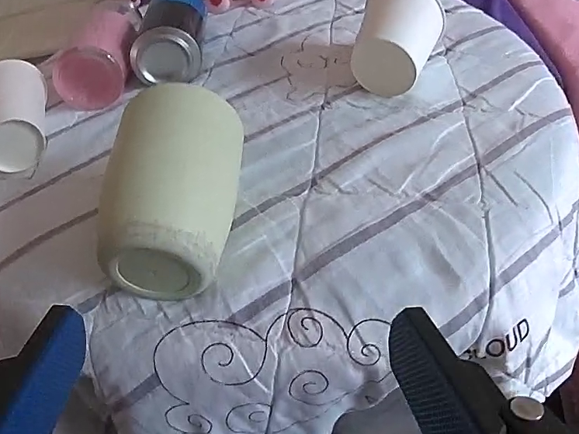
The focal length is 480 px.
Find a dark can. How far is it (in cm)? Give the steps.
Pixel: (164, 48)
Edge pixels: (138, 33), (200, 39)
Apparent span = √((200 - 138)² + (39 - 33)²) = 62 px
True span ≈ 5.5 cm
Distance = focal length × true span / apparent span = 480 × 5.5 / 62 = 42.6 cm
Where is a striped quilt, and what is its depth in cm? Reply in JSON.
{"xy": [250, 398], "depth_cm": 23.4}
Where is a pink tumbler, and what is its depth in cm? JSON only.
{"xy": [90, 72], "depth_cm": 40.8}
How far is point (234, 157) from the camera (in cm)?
27.5
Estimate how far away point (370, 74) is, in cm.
35.2
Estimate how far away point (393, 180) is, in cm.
28.3
